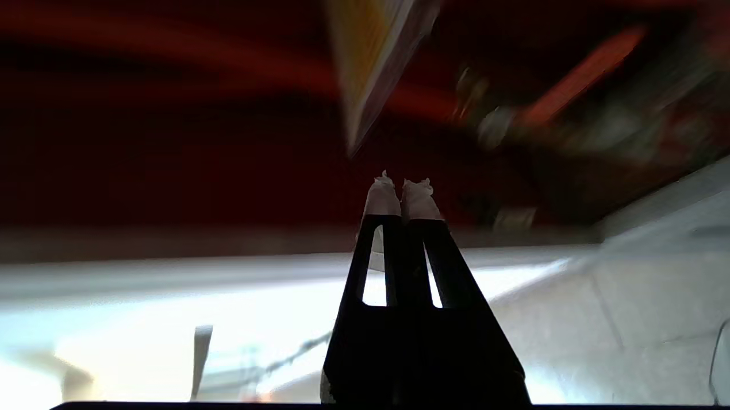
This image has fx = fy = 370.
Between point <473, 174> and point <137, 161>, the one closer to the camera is point <137, 161>.
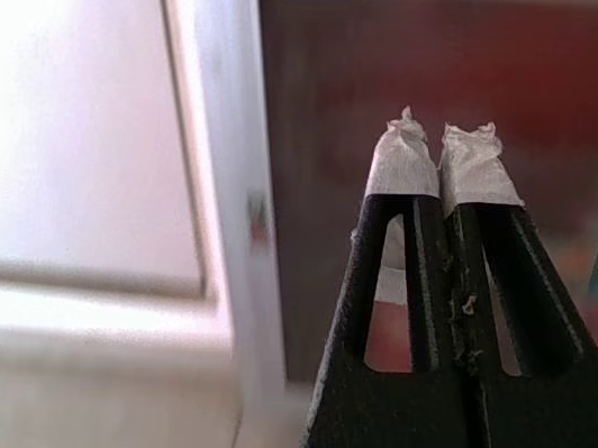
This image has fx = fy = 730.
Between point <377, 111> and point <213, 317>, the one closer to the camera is point <377, 111>.
